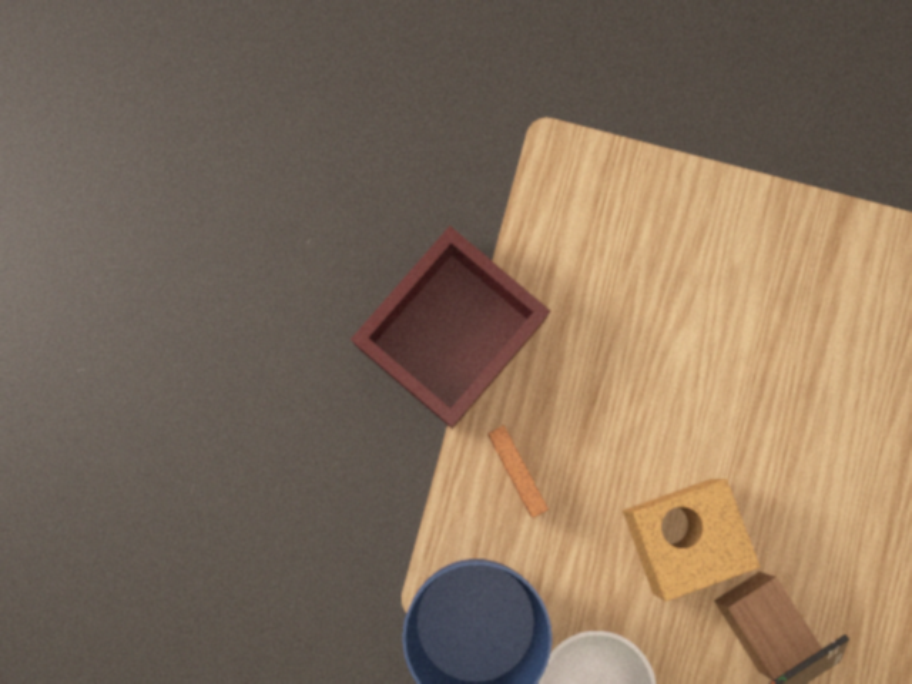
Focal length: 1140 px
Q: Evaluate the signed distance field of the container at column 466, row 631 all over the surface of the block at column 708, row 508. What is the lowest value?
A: 8 centimeters
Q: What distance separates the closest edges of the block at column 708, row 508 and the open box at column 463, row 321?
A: 14 centimeters
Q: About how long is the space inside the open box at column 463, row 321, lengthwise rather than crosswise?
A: 9 centimeters
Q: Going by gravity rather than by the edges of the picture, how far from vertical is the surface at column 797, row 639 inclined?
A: 90 deg
